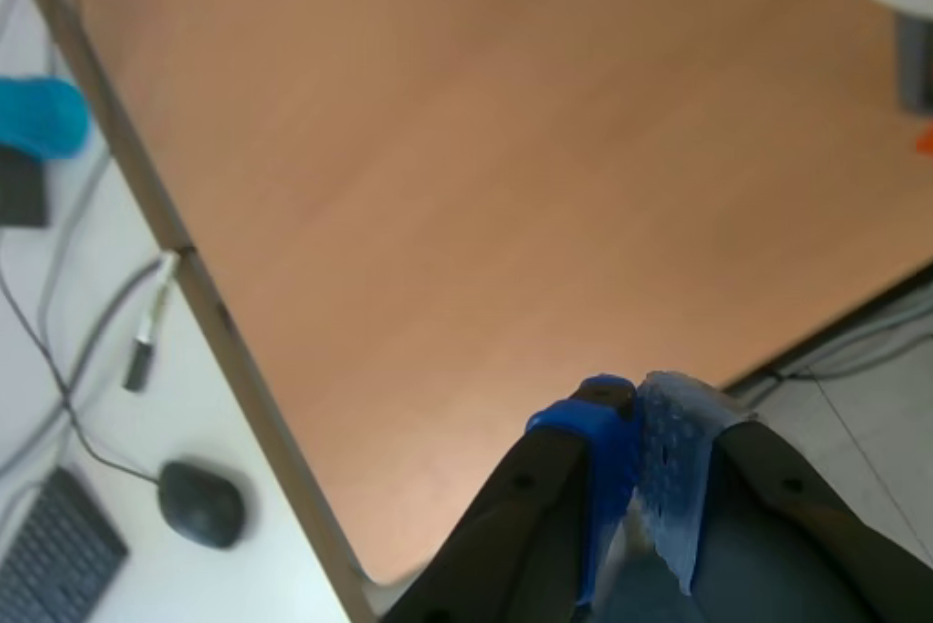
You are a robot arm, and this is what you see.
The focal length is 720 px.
Tell me the width of the mouse in the real world. Reply in plain English. Answer: Best guess: 5.4 cm.
How far is the mouse from me, looking through this camera? Reply in plain English. Answer: The camera is 57.5 cm from the mouse.
If you measured straight from the keyboard at [64, 556] to the mouse at [203, 508] with a ruler, what would you get? Reply in plain English. Answer: Just about 23.0 cm.
